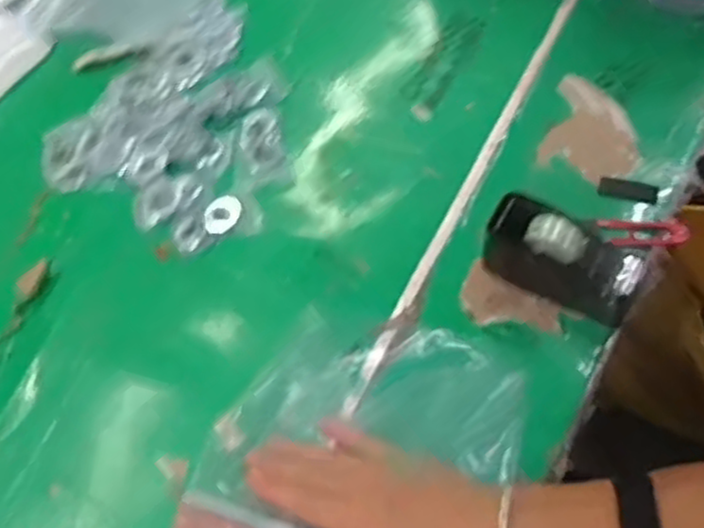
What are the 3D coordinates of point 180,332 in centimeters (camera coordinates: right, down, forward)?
(-13.2, 5.3, 60.2)

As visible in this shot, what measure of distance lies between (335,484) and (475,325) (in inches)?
5.99

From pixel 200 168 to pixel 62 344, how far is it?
0.18 meters

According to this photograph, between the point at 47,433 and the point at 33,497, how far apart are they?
4.6 cm

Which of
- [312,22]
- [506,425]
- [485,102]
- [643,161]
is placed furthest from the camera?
[312,22]

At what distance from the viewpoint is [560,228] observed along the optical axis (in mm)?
505

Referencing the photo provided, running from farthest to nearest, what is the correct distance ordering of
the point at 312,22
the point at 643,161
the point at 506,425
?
the point at 312,22, the point at 643,161, the point at 506,425

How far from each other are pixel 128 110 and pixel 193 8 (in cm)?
11.8

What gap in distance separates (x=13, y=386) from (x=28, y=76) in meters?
0.29

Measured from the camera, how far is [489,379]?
53.0 cm

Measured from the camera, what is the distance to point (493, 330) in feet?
1.81

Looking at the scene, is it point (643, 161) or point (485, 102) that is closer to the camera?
point (643, 161)

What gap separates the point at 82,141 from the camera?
2.227 ft

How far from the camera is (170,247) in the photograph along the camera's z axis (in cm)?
63.0

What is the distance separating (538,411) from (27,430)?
0.38 metres

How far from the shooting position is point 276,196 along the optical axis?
0.63 m

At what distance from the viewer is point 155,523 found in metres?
0.56

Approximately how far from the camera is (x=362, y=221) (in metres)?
0.62

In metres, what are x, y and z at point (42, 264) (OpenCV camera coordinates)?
(-0.247, 0.000, 0.636)

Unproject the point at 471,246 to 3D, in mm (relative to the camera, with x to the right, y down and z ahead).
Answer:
(95, -14, 587)

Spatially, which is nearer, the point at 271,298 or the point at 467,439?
the point at 467,439

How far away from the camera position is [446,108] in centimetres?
63.8

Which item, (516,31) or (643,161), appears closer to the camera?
(643,161)
